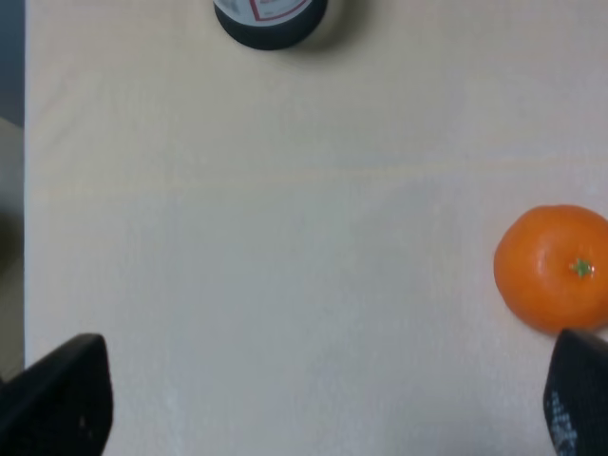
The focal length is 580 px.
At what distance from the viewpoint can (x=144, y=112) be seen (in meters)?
0.400

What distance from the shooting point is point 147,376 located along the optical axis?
0.351 metres

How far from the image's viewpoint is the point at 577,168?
361 millimetres

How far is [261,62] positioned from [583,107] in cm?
21.2

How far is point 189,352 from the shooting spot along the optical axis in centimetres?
35.3

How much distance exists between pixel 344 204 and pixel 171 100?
142mm

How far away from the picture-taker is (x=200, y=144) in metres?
0.390

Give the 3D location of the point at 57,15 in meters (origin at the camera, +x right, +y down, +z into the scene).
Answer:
(-0.179, -0.152, 0.426)

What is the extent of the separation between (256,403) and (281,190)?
13.3cm

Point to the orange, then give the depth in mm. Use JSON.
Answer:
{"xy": [554, 267], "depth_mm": 298}

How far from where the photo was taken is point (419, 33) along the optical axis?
1.299 ft

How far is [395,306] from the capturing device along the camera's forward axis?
0.349 meters

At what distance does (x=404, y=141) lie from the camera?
1.237 ft

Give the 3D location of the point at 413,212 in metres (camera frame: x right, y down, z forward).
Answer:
(0.070, -0.008, 0.364)

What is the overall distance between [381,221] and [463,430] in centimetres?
13.0
